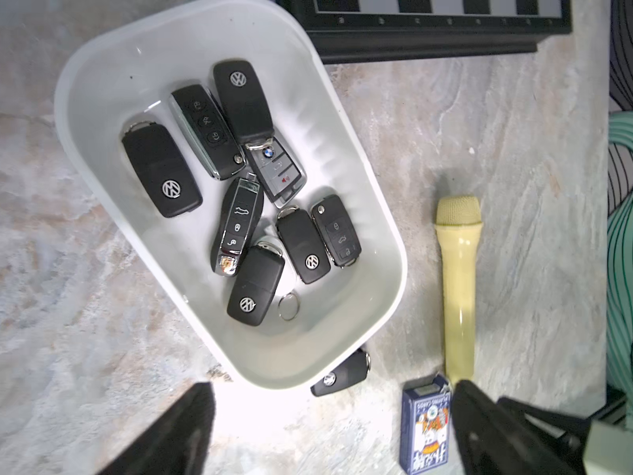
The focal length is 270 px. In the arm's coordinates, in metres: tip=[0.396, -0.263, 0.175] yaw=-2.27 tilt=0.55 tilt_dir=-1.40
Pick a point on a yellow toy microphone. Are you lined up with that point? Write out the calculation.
Yellow toy microphone: at (458, 287)
Spot straight below the gripper: (269, 296)
Offset right in the picture ≈ 0.211 m
Offset up in the picture ≈ -0.011 m (measured parallel to the ground, though from here the point appears above the landing spot)
Picture right, in the arm's axes = (cos(yaw), sin(yaw)) = (cos(-2.27), sin(-2.27)) = (-0.644, -0.765)
Picture up, in the arm's axes = (-sin(yaw), cos(yaw)) = (0.765, -0.644)
Move = offset right * picture right + offset up * picture up = 0.211 * (-0.644, -0.765) + (-0.011) * (0.765, -0.644) = (-0.144, -0.154) m
Goal = tip + move = (0.396, -0.263) + (-0.144, -0.154) = (0.252, -0.417) m
Distance to move = sqrt((-0.144)^2 + (-0.154)^2) = 0.211 m
Lined up (within 0.02 m)? 0.211 >= 0.02, so no
